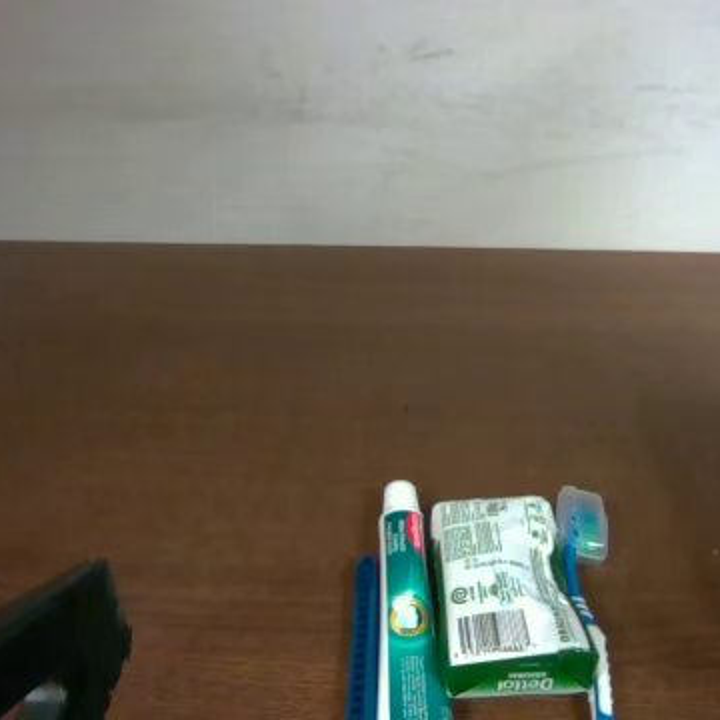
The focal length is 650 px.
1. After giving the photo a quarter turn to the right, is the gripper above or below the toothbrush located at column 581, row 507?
above
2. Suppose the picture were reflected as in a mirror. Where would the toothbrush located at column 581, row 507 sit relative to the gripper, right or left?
left
